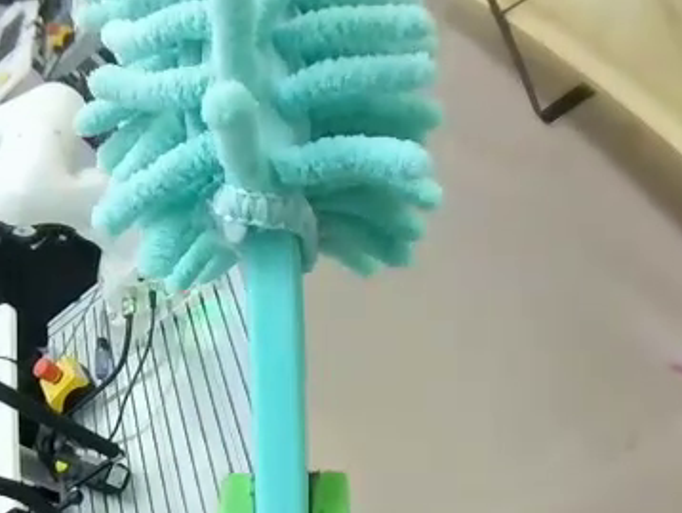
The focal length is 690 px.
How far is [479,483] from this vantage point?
59.4cm

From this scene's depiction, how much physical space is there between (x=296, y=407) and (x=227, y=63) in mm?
60

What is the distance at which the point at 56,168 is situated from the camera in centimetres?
98.3

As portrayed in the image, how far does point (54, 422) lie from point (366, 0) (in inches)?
32.20

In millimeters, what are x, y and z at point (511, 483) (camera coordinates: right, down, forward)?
(154, 197, 577)

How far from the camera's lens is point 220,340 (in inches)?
42.05

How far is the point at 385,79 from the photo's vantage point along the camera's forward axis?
11.8cm

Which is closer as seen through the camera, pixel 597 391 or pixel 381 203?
pixel 381 203

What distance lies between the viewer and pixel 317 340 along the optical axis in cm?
78.4

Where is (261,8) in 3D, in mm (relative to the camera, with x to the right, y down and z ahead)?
(-13, -42, 111)

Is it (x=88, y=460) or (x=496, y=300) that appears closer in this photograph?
(x=496, y=300)

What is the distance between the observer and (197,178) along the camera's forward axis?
12.0 cm

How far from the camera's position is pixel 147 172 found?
0.123 m

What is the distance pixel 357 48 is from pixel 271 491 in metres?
0.079

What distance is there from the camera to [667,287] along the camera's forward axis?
606 mm

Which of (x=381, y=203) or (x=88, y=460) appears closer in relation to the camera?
(x=381, y=203)

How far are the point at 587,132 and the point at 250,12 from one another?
2.370ft
